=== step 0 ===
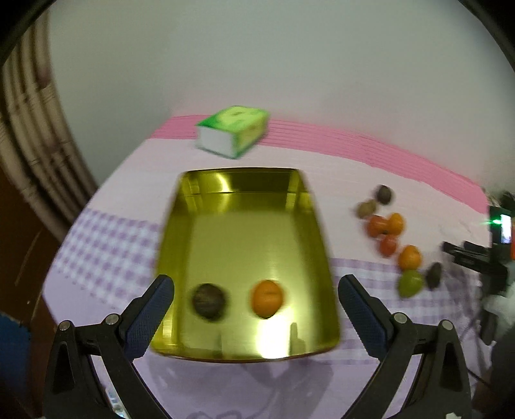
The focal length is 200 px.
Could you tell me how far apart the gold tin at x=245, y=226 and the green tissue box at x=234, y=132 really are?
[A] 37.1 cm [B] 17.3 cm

B

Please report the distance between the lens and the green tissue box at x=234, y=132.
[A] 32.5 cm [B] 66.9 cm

A

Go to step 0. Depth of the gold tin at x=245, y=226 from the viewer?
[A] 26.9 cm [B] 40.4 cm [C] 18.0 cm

A

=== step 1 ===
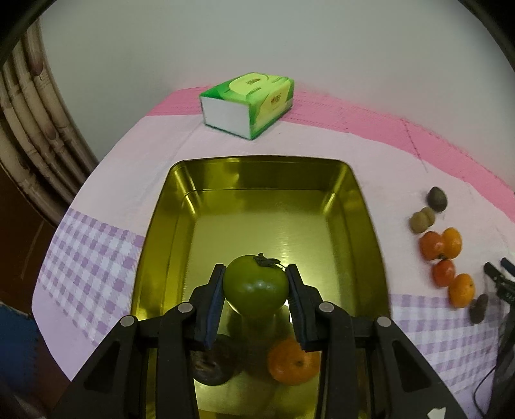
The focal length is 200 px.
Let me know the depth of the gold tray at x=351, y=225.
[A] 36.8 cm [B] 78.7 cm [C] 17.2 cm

C

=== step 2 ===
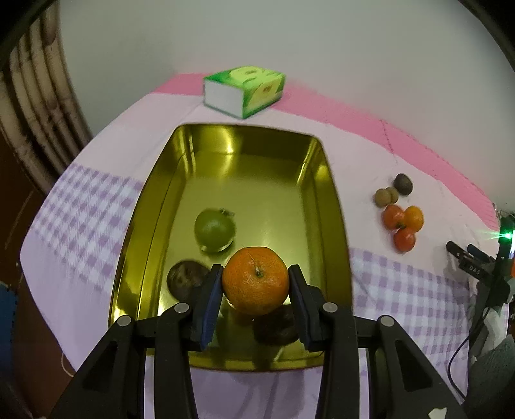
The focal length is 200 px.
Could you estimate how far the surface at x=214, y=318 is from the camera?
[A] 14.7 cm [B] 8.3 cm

B

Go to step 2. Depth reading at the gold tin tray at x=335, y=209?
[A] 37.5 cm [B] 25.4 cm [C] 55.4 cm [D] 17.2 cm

D

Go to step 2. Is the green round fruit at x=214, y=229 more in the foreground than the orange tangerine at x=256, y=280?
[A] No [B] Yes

A

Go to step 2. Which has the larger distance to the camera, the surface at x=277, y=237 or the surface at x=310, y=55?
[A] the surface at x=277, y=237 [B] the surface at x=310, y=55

B

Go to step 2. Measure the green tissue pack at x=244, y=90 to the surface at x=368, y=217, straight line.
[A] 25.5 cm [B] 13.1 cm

A

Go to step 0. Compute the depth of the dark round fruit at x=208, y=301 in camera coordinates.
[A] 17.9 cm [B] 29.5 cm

A

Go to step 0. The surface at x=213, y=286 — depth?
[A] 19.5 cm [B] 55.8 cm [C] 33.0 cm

A

